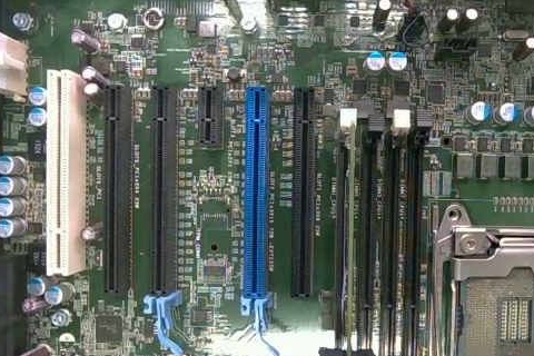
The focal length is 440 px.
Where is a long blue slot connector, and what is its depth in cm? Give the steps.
Pixel: (256, 95)
Opposite edges: (255, 87), (255, 300)
Size in pixels = 300 - 87 = 213 px
Real size ~ 9.1 cm
Distance = focal length * real size / size in pixels = 440 * 9.1 / 213 = 18.8 cm
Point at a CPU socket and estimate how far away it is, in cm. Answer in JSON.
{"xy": [521, 338], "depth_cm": 19.5}
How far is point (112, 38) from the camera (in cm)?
19.4
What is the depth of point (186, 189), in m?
0.196
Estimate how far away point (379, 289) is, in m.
0.196
